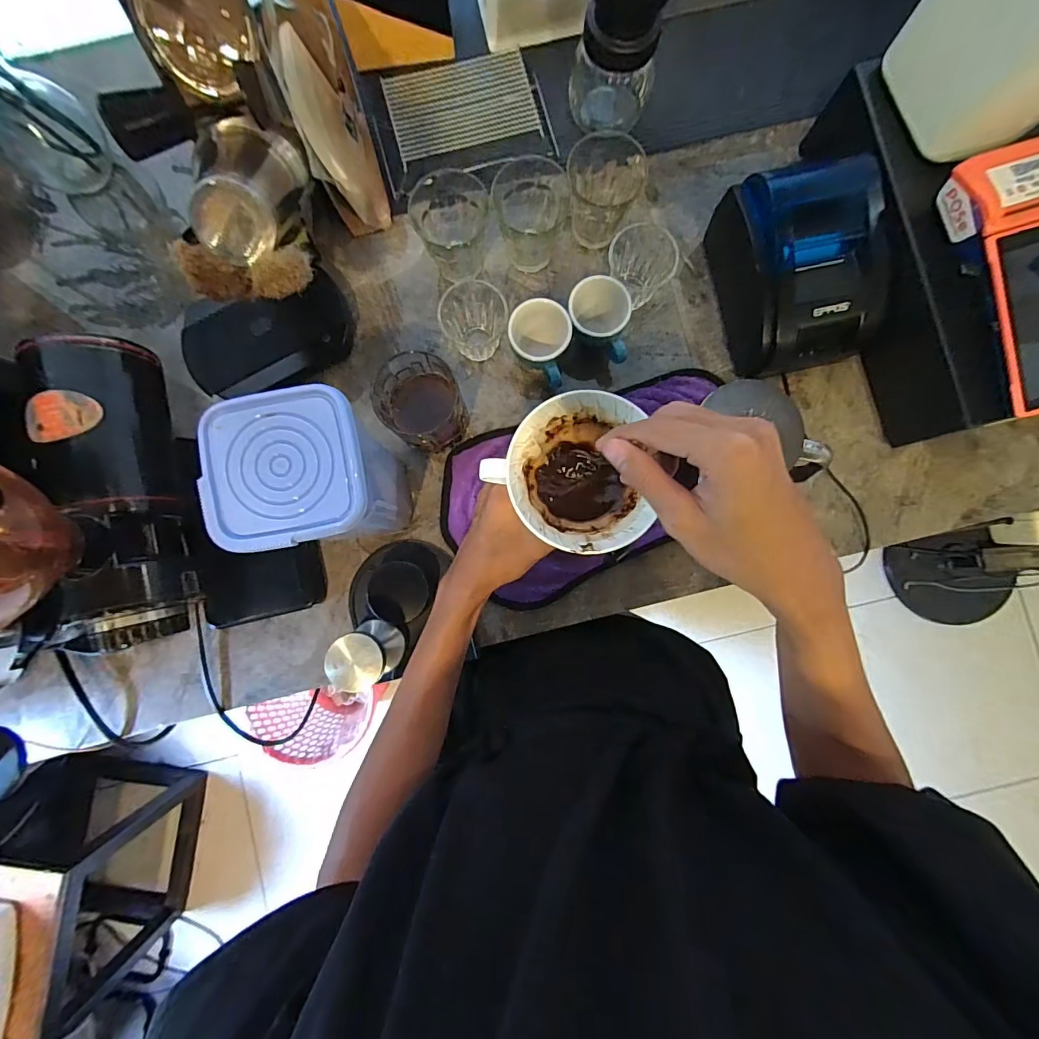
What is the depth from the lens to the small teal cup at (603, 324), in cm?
49.0
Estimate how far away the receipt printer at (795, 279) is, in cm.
47.1
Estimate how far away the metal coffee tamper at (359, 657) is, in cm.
45.2
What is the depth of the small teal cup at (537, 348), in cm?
47.9
